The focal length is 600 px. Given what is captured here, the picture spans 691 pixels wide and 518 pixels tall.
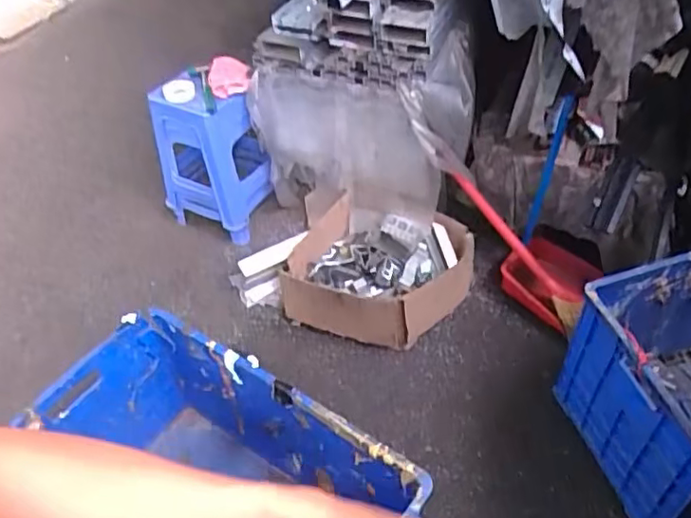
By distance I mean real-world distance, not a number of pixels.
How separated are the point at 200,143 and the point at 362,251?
0.659 meters

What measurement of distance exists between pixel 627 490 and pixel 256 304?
1.254m

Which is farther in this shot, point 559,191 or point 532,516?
point 559,191

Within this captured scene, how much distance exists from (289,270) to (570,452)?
3.337 ft

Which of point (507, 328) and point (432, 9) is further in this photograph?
point (507, 328)

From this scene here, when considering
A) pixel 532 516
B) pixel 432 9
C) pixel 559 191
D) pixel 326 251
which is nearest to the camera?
pixel 532 516

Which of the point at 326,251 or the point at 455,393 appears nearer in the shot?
the point at 455,393

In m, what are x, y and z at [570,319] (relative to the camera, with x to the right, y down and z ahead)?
(0.736, 0.196, 1.924)

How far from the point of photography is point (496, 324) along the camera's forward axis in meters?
2.023

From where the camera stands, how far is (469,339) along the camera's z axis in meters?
1.971

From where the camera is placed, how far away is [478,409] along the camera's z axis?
173.1cm

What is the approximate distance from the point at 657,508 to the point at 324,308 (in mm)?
1047

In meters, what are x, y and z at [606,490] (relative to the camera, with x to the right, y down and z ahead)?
(0.688, 0.613, 1.550)

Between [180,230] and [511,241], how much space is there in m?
1.299

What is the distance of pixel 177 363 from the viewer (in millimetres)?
1601

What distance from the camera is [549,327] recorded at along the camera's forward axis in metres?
1.885

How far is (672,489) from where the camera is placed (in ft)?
4.198

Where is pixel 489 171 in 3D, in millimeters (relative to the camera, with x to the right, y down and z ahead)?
(486, -296, 2008)

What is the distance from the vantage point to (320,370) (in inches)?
75.55

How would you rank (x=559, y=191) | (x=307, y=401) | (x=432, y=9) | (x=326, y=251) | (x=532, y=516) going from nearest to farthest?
(x=307, y=401)
(x=532, y=516)
(x=432, y=9)
(x=559, y=191)
(x=326, y=251)

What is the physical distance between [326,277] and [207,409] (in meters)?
0.599

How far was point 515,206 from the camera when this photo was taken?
6.378ft

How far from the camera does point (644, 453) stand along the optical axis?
1324mm
